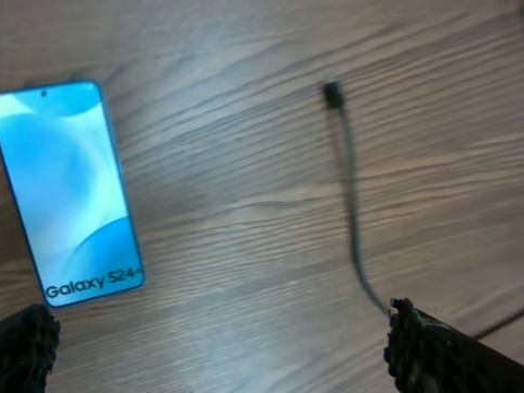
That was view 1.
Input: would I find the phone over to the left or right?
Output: left
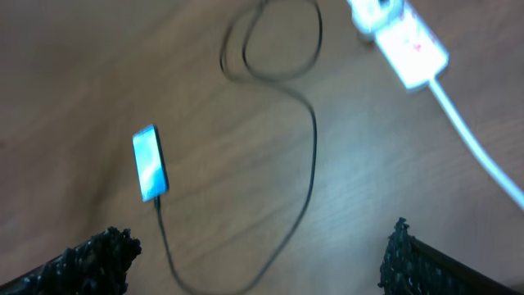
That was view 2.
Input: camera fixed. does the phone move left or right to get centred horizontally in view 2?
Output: right
